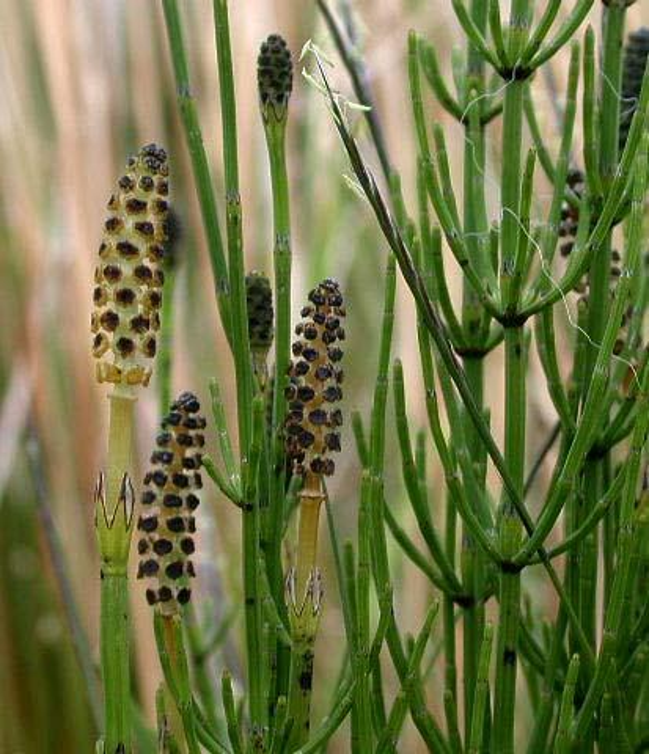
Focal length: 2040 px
the yellow-brown spore cone located at x=132, y=270 depth (from camera)	8 inches
the green horsetail stem located at x=282, y=303 camera distance	9 inches
the horsetail plant located at x=311, y=468 range from camera	9 inches
the point at x=156, y=500 depth from viewpoint	9 inches
closest to lens, the point at x=143, y=259 or the point at x=426, y=250	the point at x=143, y=259
